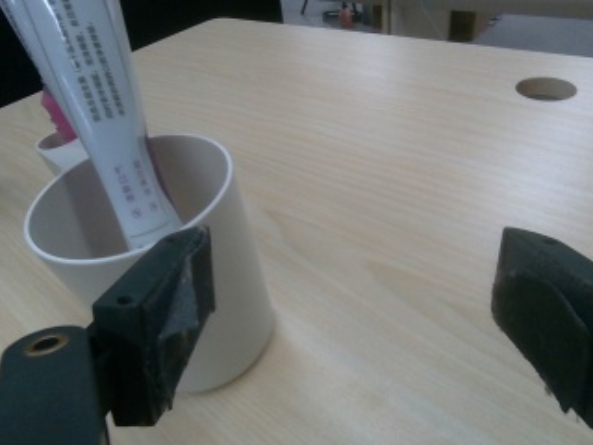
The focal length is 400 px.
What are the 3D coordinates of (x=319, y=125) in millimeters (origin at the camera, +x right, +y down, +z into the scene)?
(21, -87, 361)

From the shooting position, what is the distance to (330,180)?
298 millimetres

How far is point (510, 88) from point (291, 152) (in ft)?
0.699

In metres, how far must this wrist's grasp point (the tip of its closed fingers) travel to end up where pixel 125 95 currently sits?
0.097

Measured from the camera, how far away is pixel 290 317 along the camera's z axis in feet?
0.703

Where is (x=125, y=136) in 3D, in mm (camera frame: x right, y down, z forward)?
(-60, -31, 145)

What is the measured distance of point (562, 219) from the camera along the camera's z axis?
23.3cm

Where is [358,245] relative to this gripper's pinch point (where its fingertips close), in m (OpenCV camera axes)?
(0.024, 0.008, 0.133)

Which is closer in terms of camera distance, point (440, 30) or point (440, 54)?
point (440, 54)

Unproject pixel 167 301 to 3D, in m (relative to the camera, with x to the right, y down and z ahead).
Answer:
(-0.023, 0.014, 0.075)

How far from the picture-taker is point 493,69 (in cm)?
39.2

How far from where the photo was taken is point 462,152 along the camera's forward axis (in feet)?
0.980

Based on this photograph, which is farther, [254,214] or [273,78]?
[273,78]

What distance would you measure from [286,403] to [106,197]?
12.0 centimetres

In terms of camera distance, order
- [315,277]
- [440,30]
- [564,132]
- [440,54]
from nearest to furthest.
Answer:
[315,277] → [564,132] → [440,54] → [440,30]

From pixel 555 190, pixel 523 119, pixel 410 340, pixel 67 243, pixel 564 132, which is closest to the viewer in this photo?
pixel 67 243

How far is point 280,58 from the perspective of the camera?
0.497m

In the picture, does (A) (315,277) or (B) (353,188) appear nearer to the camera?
(A) (315,277)

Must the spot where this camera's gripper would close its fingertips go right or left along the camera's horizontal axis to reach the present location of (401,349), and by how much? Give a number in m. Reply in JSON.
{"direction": "right", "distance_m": 0.036}

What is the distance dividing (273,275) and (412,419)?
10.8 cm

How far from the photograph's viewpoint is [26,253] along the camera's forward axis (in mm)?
291

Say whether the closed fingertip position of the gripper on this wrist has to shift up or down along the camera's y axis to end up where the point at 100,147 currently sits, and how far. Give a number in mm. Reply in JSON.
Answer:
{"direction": "up", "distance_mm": 33}

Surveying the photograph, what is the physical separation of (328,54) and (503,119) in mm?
238

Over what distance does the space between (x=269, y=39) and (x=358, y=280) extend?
17.29 inches

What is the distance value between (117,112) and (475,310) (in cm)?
18.2

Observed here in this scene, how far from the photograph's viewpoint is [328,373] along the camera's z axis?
18.7cm

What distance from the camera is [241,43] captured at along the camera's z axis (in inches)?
22.04
